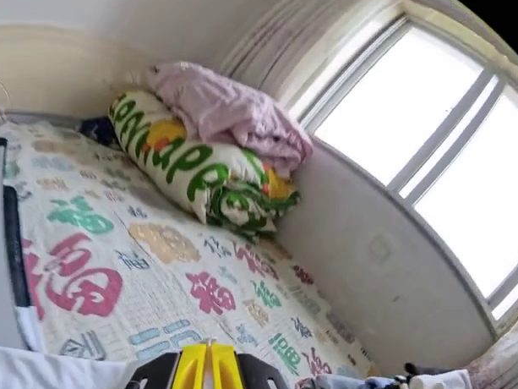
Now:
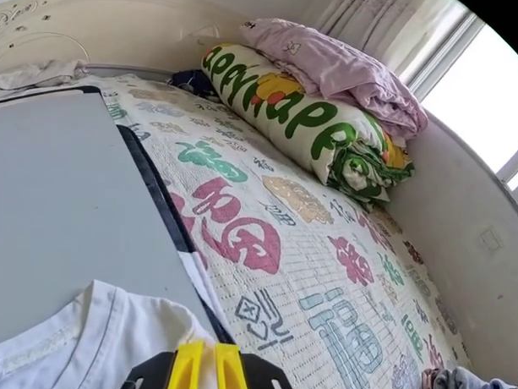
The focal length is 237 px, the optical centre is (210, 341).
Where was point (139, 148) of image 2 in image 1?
[13, 210]
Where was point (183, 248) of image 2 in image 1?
[23, 303]
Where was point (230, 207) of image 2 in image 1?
[79, 260]
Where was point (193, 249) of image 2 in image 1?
[31, 303]
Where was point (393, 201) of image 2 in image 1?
[281, 230]
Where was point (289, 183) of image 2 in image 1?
[160, 227]
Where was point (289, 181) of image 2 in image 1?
[161, 225]
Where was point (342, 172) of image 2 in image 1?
[220, 209]
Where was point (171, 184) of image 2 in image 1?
[31, 244]
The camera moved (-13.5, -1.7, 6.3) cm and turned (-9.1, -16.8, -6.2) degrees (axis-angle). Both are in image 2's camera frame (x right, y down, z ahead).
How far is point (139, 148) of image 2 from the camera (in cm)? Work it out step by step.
In image 1: (13, 210)
Lens distortion: too large to triangulate
Depth by eye ≈ 33.9 cm
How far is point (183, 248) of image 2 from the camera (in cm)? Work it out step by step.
In image 1: (23, 303)
Lens distortion: too large to triangulate
Depth by eye ≈ 25.4 cm
